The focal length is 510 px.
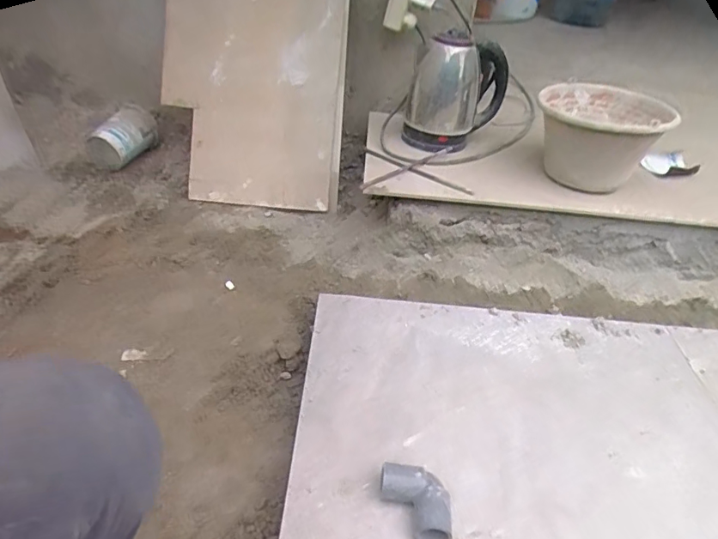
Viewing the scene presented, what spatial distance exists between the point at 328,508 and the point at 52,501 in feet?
1.298

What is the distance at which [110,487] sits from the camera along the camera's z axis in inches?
9.89

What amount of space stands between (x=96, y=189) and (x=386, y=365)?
0.761 m

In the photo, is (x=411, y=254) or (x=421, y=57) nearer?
(x=411, y=254)

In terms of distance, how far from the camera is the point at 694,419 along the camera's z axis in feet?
2.343

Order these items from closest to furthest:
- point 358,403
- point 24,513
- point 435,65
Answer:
point 24,513 → point 358,403 → point 435,65

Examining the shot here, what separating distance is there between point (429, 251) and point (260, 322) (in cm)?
37.0

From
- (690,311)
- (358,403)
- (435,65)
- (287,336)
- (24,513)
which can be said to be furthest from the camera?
(435,65)

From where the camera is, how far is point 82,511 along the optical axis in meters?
0.240

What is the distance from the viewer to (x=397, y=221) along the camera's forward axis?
1.010m

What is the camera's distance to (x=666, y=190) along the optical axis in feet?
3.529

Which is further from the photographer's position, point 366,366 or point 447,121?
point 447,121

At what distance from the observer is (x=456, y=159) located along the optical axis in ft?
3.660

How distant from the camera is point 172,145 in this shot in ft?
4.104

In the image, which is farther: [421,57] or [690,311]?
[421,57]

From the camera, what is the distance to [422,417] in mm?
682

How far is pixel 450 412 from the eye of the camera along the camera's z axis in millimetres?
693

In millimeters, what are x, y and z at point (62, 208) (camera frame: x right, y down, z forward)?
(-606, -126, 1045)

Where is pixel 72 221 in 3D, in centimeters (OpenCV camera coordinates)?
(-56.8, -9.4, 101.3)

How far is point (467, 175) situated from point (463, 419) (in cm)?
55.0

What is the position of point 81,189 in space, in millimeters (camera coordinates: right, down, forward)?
(-593, -171, 1090)

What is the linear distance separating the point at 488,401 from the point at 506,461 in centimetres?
9.2

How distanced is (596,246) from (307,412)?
695 mm
